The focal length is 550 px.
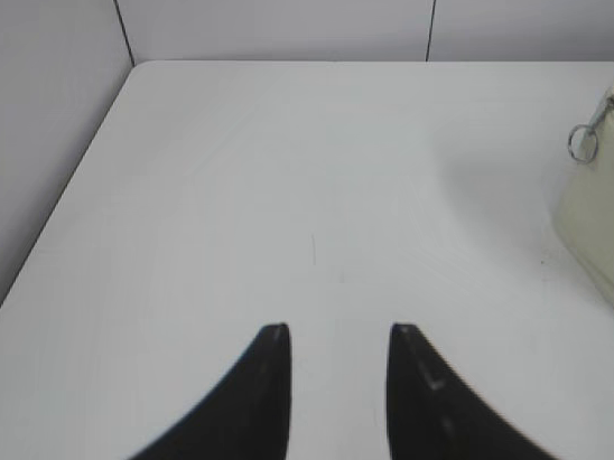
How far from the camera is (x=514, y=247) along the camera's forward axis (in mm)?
476

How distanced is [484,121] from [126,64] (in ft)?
1.507

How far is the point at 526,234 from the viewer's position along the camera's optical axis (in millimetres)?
486

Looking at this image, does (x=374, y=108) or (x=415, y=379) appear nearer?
(x=415, y=379)

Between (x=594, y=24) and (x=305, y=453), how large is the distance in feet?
2.159

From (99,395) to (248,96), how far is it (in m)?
0.390

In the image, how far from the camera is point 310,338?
0.421 meters

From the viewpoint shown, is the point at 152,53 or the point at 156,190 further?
the point at 152,53

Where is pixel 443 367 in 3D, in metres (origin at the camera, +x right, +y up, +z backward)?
(0.023, -0.024, -0.095)

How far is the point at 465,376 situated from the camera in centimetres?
39.3

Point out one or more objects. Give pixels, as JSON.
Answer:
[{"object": "round ring", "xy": [580, 142]}]

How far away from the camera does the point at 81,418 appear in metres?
0.387

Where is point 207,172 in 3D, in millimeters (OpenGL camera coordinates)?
(-101, 58, -565)

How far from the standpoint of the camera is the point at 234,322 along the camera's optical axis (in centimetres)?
43.4

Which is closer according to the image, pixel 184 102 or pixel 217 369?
pixel 217 369

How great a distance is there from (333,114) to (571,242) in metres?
0.293

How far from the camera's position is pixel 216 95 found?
2.189ft

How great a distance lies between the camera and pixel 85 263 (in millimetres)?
485
